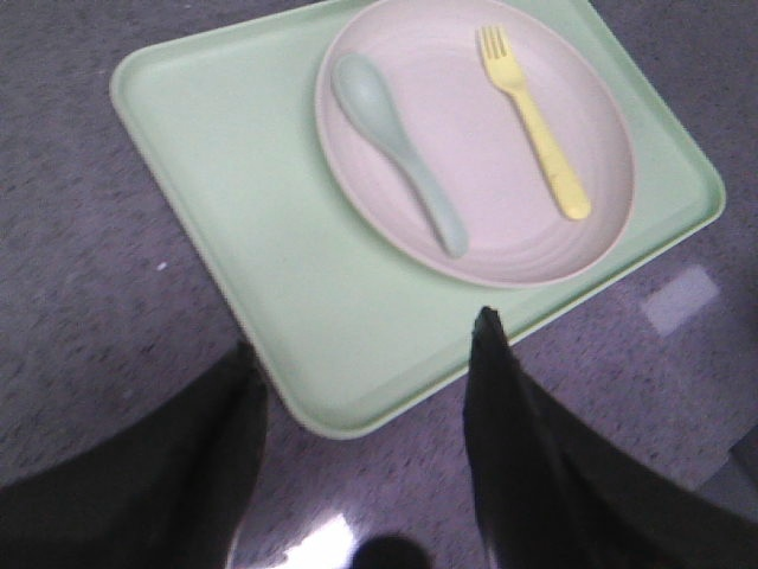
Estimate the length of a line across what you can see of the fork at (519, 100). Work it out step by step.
Real size ~ 16.4 cm
Edge pixels: (483, 27), (579, 219)
Size in pixels = sqrt((579 - 483)**2 + (219 - 27)**2) = 215 px
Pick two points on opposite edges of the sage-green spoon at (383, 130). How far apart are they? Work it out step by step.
Real size ~ 14.7 cm
Edge pixels: (342, 56), (453, 257)
Size in pixels = sqrt((453 - 342)**2 + (257 - 56)**2) = 230 px
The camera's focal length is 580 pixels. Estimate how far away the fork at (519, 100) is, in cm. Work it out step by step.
Depth = focal length * real size / size in pixels = 580 * 16.4 / 215 = 44.2 cm
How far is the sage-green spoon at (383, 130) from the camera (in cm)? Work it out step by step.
Depth = focal length * real size / size in pixels = 580 * 14.7 / 230 = 37.1 cm
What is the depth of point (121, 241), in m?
0.325
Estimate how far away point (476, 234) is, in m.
0.383
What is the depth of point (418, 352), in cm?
34.4
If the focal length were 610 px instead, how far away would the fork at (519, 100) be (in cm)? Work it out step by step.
Depth = focal length * real size / size in pixels = 610 * 16.4 / 215 = 46.5 cm
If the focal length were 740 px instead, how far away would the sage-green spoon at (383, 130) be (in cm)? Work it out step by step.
Depth = focal length * real size / size in pixels = 740 * 14.7 / 230 = 47.3 cm
